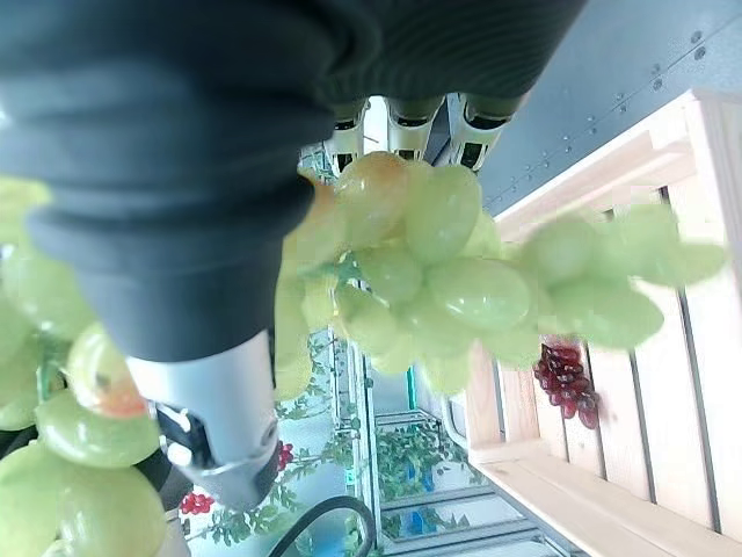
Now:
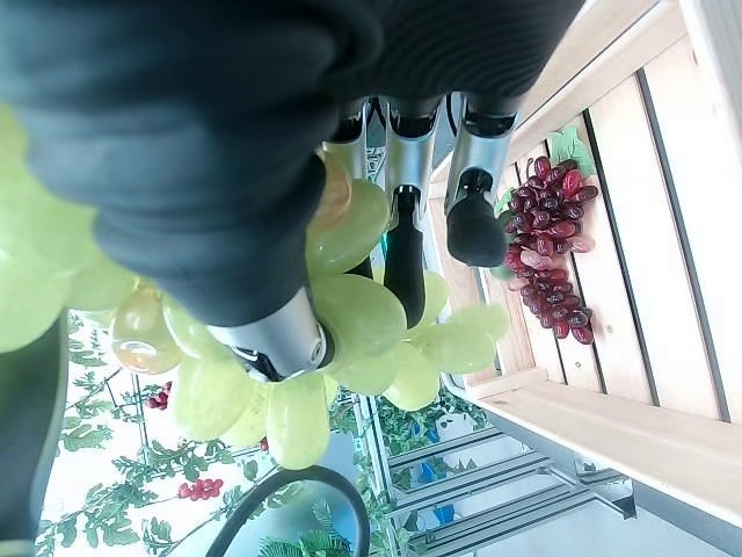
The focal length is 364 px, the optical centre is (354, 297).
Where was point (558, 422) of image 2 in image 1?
[556, 506]
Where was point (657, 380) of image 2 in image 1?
[656, 478]
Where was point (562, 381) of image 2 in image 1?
[565, 457]
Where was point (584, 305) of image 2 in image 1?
[593, 390]
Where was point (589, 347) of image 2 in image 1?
[593, 431]
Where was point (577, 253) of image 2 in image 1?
[591, 340]
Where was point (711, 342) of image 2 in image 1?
[709, 452]
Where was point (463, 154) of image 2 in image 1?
moved
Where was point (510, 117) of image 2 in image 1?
on the gripper
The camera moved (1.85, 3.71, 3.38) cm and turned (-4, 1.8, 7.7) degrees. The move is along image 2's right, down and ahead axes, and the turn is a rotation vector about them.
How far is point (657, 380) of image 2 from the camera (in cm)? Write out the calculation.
In image 1: (656, 478)
Lens distortion: small
Corrected for the turn = (656, 478) rotated by (4, -1.8, -7.7) degrees = (648, 405)
Disparity in y = 405 − 380 = 25 px
Pixels from centre = 405 − 297 = 108 px
Depth = (focal length × move down − pixels from centre × move ahead) / disparity = (364 × 3.71 − 108 × 3.38) / 25 = (1350.44 − 365.04) / 25 = 985.4 / 25 = 39.4 cm
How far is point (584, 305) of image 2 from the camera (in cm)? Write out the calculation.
In image 1: (593, 390)
Lens distortion: small
Corrected for the turn = (593, 390) rotated by (4, -1.8, -7.7) degrees = (582, 331)
Disparity in y = 331 − 305 = 26 px
Pixels from centre = 331 − 297 = 34 px
Depth = (focal length × move down − pixels from centre × move ahead) / disparity = (364 × 3.71 − 34 × 3.38) / 26 = (1350.44 − 114.92) / 26 = 1235.52 / 26 = 47.5 cm
